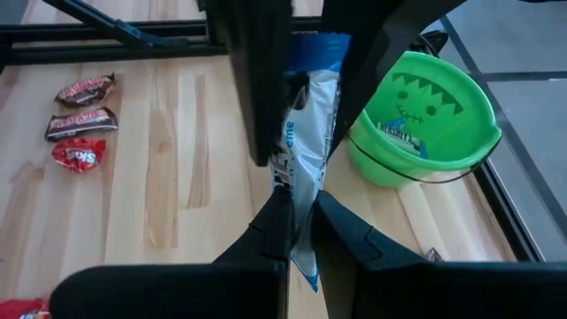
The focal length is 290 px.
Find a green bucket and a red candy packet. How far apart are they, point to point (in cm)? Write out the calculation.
Green bucket: pixel (428, 97), depth: about 40.2 cm
Red candy packet: pixel (77, 151), depth: about 37.6 cm
Offset in the image plane: about 48.0 cm
Depth offset = 40.2 - 37.6 = 2.6 cm
Distance = sqrt(offset in the image plane^2 + depth offset^2) = sqrt(48.0^2 + 2.6^2) = 48.1 cm
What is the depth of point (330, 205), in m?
0.092
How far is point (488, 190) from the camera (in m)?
0.428
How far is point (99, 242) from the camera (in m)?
0.354
